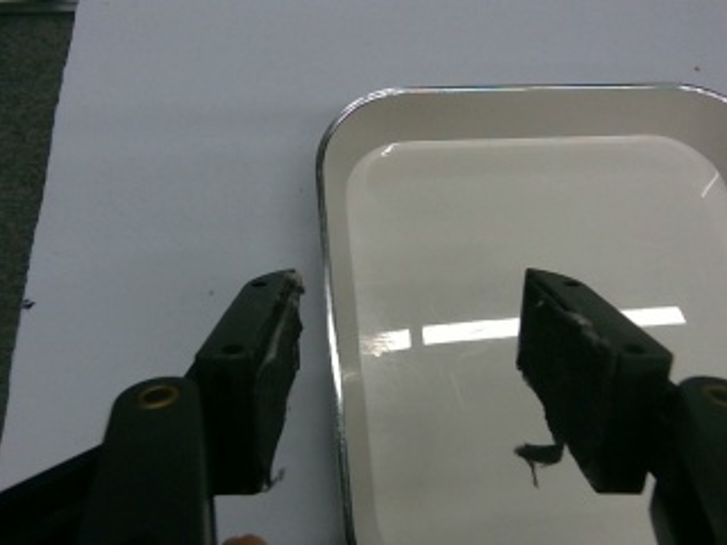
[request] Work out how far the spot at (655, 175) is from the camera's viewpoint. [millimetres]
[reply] Roughly 176 mm from the viewpoint.
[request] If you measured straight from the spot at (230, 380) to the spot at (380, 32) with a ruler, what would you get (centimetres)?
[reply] That's roughly 16.8 cm.
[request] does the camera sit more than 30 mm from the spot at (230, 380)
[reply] yes
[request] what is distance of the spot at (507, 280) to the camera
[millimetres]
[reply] Estimated at 157 mm.
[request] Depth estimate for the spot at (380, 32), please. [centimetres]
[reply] It's about 19.3 cm away.
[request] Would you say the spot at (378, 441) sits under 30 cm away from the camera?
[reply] yes
